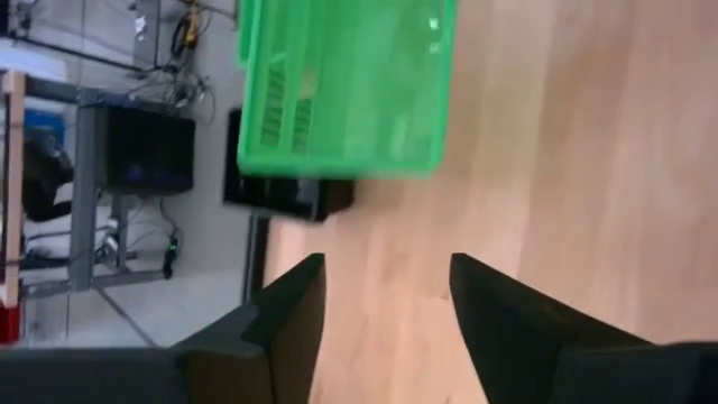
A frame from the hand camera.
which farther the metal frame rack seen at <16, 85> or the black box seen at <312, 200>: The metal frame rack.
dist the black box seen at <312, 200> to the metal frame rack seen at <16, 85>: 208 cm.
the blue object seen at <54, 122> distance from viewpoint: 203 cm.
